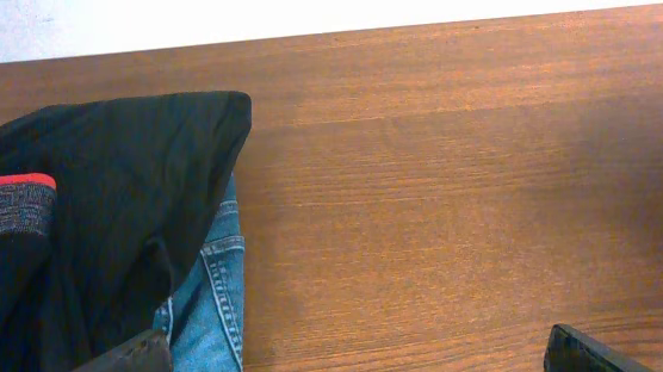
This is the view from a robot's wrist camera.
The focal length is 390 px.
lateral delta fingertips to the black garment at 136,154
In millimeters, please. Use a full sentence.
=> To be in line with the black garment at 136,154, the fingertips should slide 180 millimeters to the left.
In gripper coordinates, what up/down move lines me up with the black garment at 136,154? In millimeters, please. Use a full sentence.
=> For the arm to point straight at the black garment at 136,154, its up/down shift in the tool frame is 23 millimeters down.
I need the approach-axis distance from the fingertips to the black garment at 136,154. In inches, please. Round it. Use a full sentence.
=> The gripper's remaining advance to be level with the black garment at 136,154 is 9 inches.
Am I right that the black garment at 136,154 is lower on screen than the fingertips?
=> No.
